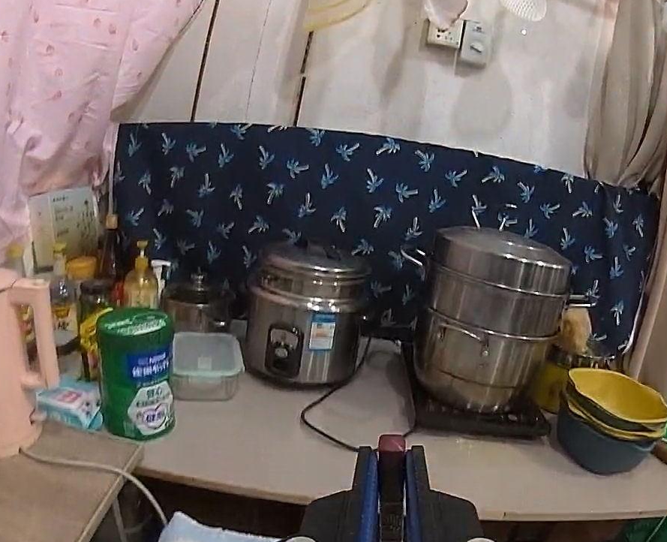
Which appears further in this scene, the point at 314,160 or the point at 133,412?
the point at 314,160

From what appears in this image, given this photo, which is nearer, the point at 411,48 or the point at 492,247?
the point at 492,247

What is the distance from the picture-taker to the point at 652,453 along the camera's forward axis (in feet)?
2.549

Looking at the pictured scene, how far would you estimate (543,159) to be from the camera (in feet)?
3.791

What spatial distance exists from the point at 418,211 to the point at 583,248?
0.438 m

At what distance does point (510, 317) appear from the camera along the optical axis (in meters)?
0.748

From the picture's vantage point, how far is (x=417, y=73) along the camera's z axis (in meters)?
1.124

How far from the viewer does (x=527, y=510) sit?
0.598m

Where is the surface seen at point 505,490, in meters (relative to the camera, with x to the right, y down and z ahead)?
(0.272, 0.349, 0.643)

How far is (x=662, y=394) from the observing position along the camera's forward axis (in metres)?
0.973

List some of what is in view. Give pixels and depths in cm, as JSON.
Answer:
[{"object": "tiered stainless steamer pot", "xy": [491, 316], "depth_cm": 75.5}, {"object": "navy cloth", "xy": [375, 188], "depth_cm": 107.7}, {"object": "steel rice cooker", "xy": [306, 323], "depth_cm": 85.5}, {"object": "green tin", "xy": [136, 373], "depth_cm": 62.3}, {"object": "counter", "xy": [268, 444], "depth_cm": 70.4}, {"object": "pale pink electric kettle", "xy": [3, 359], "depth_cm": 49.5}]

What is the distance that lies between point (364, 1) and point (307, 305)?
0.629 metres

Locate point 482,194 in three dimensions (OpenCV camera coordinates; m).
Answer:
(0.354, -0.191, 1.066)

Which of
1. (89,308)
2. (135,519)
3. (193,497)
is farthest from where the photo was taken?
(89,308)

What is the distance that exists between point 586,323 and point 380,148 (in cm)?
61.3

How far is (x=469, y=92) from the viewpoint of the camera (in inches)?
44.36

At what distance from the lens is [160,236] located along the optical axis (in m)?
1.165

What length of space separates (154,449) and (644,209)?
4.084 feet
